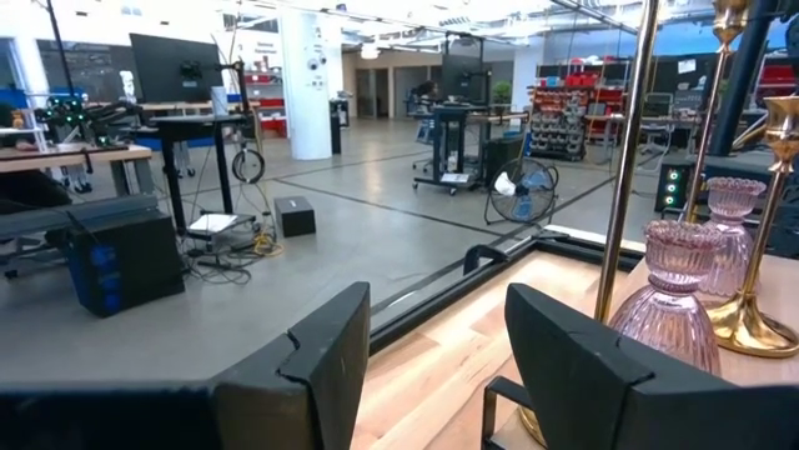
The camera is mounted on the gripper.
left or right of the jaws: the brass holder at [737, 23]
right
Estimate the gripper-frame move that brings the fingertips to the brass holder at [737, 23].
269 millimetres right, 103 millimetres up, 279 millimetres forward
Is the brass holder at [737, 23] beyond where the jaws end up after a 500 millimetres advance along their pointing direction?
no
